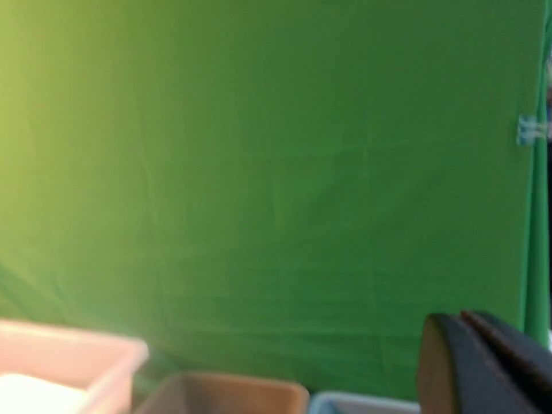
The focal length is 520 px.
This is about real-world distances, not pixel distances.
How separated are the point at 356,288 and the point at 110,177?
1.280 feet

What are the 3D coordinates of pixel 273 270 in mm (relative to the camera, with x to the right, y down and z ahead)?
(-4, 90, 733)

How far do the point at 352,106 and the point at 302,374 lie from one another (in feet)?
1.267

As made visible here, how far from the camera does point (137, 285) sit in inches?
31.26

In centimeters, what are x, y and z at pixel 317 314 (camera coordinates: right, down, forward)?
(5.8, 15.1, 73.0)

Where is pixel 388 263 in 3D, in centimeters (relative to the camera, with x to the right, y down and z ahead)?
(14.9, 7.5, 69.4)

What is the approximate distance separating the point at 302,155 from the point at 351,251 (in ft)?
0.474

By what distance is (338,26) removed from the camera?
0.647 m

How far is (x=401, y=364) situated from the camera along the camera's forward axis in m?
0.719

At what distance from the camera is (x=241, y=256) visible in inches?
29.14

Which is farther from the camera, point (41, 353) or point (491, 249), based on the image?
point (41, 353)

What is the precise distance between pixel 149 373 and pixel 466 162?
22.19 inches

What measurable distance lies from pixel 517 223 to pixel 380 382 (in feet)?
0.925

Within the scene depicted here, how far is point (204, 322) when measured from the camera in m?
0.776

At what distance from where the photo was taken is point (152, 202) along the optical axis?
0.758m

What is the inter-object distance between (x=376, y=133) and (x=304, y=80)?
11.3cm

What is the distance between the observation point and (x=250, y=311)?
0.754 meters

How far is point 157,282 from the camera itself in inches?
30.83

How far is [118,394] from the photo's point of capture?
0.695m
